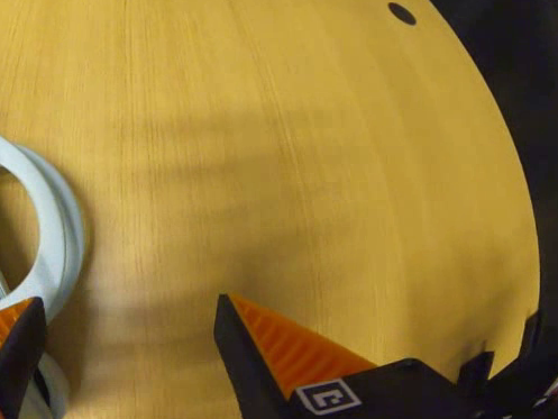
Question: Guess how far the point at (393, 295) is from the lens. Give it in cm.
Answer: 35.6 centimeters

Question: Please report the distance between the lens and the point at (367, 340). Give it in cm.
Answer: 33.5 centimeters

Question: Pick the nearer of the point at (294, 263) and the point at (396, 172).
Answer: the point at (294, 263)

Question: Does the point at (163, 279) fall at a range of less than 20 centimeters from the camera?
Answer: no

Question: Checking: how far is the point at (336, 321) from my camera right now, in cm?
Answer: 32.4 centimeters

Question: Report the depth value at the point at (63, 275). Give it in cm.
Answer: 18.8 centimeters

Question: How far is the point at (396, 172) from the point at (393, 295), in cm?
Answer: 14.9 centimeters

